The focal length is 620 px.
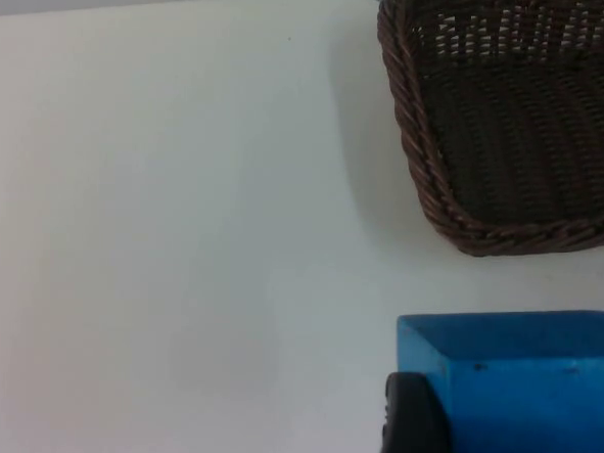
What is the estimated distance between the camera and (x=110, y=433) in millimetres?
338

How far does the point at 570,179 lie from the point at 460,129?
7.7 cm

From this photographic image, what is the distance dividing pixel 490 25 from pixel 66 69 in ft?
0.954

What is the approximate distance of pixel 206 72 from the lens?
452 mm

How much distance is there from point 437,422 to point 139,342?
292mm

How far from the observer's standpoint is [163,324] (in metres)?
0.366

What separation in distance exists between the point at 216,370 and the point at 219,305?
39 mm

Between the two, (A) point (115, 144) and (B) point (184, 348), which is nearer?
(B) point (184, 348)

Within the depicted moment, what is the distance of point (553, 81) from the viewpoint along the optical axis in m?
0.443

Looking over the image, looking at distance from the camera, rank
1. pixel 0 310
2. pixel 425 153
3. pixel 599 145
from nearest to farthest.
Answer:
1. pixel 425 153
2. pixel 0 310
3. pixel 599 145

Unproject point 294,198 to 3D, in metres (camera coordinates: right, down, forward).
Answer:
(-0.005, -0.018, 0.408)

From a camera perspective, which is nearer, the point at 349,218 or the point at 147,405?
the point at 147,405

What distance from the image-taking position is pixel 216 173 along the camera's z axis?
1.360ft

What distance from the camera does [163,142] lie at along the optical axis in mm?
424

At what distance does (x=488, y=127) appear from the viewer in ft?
1.375

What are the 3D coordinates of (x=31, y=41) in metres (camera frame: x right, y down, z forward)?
(-0.192, -0.131, 0.458)

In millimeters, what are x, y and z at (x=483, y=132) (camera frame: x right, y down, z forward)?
(121, -62, 417)

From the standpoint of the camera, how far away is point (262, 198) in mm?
407

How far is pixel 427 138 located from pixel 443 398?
10.23 inches

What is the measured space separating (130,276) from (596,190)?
297 mm

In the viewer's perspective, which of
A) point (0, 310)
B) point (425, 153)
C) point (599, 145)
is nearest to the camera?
point (425, 153)

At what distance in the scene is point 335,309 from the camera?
1.227ft

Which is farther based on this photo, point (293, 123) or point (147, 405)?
point (293, 123)
